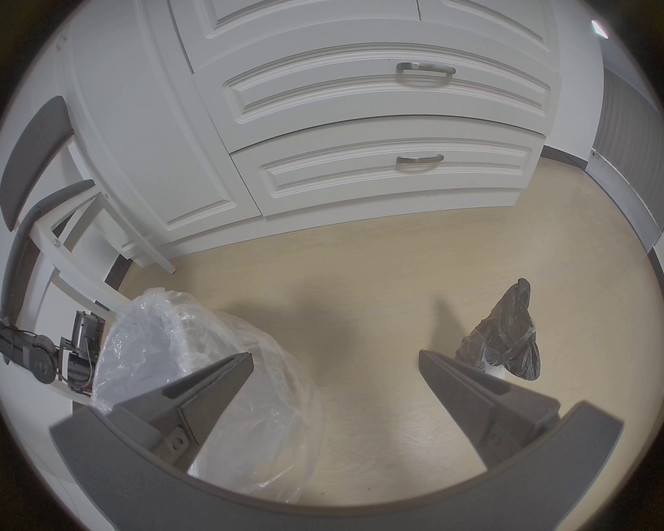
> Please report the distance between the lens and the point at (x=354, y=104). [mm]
around 249 mm
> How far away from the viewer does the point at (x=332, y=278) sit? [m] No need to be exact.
around 0.40 m
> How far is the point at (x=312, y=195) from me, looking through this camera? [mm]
around 411 mm
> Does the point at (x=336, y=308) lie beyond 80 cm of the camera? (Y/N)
N
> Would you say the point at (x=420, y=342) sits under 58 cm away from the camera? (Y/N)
Y
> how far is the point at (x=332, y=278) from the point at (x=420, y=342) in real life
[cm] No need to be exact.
around 22 cm
